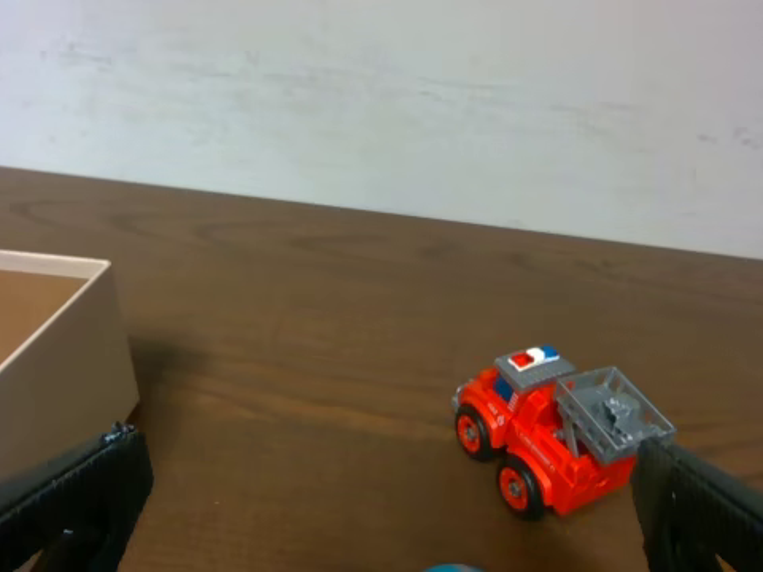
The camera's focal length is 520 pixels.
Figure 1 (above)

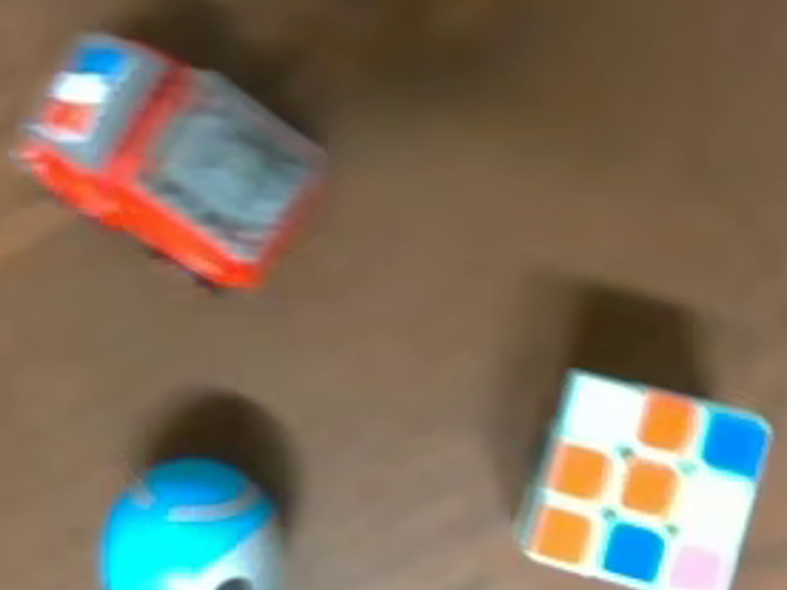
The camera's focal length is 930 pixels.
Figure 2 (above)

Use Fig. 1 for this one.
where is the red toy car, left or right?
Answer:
right
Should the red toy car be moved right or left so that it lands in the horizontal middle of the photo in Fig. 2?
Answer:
right
